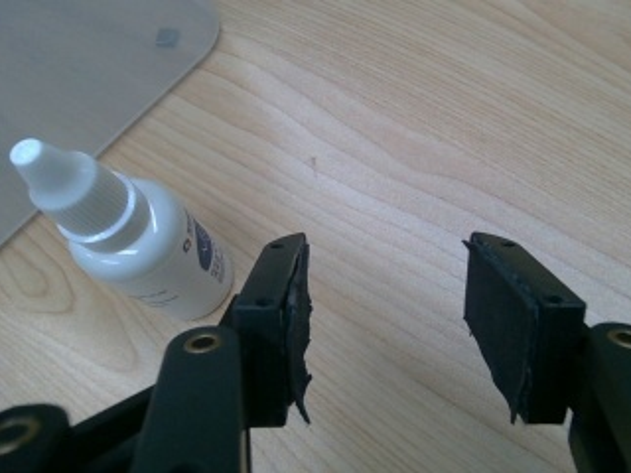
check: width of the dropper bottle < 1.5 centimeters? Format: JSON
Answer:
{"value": false}
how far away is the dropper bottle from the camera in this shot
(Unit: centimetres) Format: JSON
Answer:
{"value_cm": 10.9}
